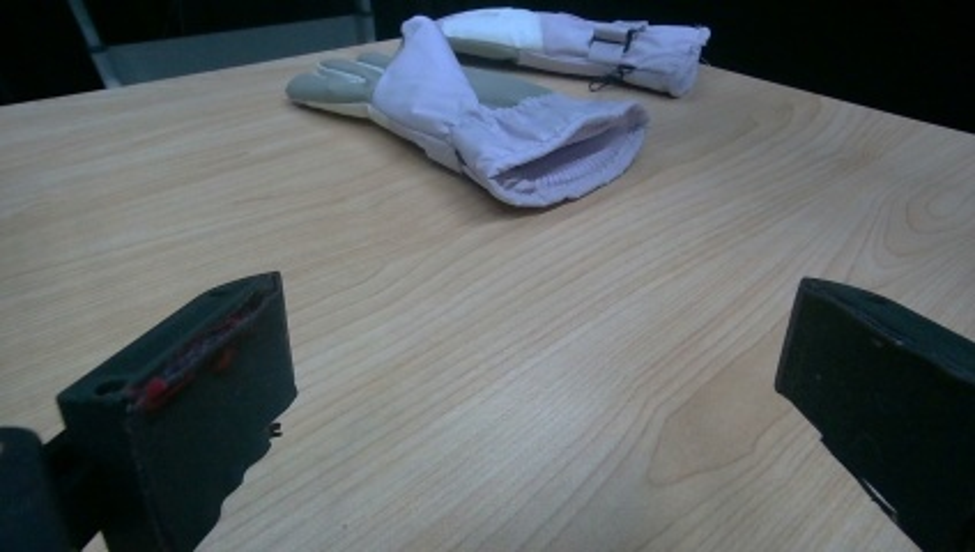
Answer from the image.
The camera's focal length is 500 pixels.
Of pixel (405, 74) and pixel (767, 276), pixel (405, 74) is higher.
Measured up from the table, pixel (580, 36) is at three centimetres.
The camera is thirteen centimetres above the table.
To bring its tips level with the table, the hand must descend five centimetres.
